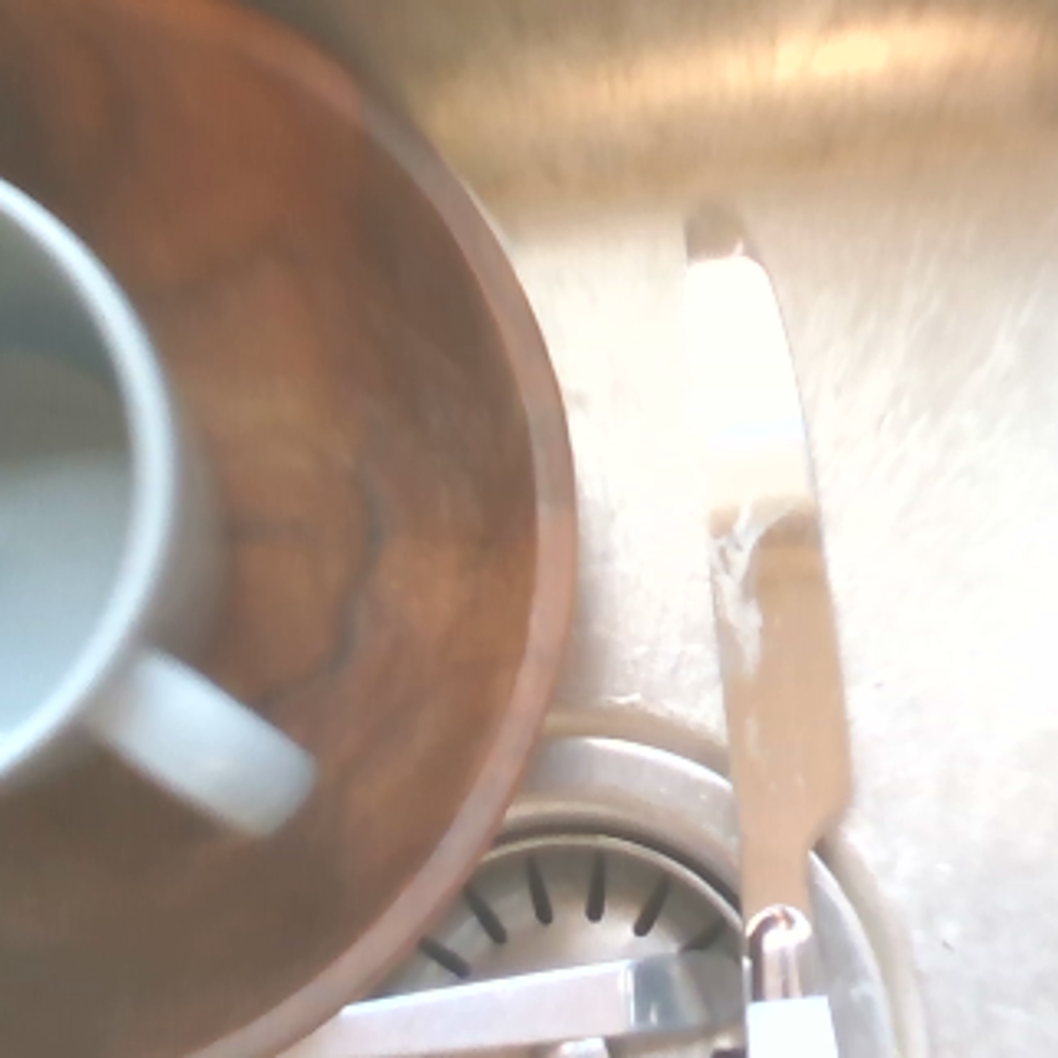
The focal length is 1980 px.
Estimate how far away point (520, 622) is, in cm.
30.5
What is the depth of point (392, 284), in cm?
33.1
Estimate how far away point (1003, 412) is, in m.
0.352
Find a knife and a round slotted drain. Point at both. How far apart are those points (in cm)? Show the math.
Knife: pixel (780, 658), depth ~ 34.2 cm
Round slotted drain: pixel (560, 901), depth ~ 34.3 cm
Offset across the image ~ 5.6 cm
Depth offset = 34.3 - 34.2 = 0.1 cm
Distance = sqrt(offset across the image**2 + depth offset**2) = sqrt(5.6**2 + 0.1**2) = 5.6 cm
